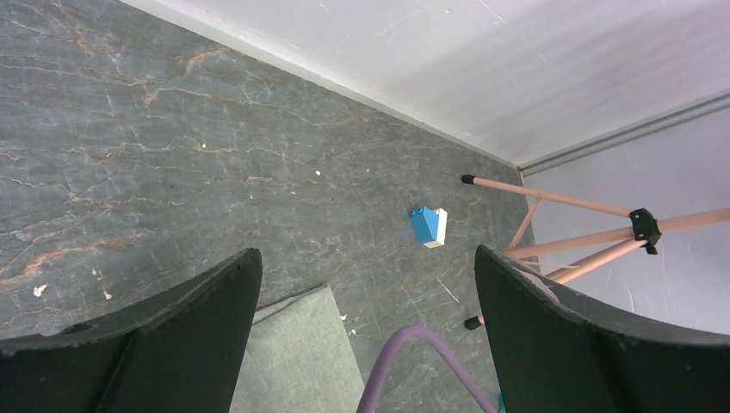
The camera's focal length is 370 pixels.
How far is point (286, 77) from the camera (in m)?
0.543
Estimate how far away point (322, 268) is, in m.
0.494
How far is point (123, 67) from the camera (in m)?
0.397
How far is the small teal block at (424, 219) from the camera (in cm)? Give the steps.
True span ≈ 5.9 cm
Edge pixels: (420, 207), (432, 241)
Apparent span = √((432 − 420)² + (241 − 207)²) = 36 px
Distance from the camera = focal length × true span / apparent span = 370 × 5.9 / 36 = 60.6 cm
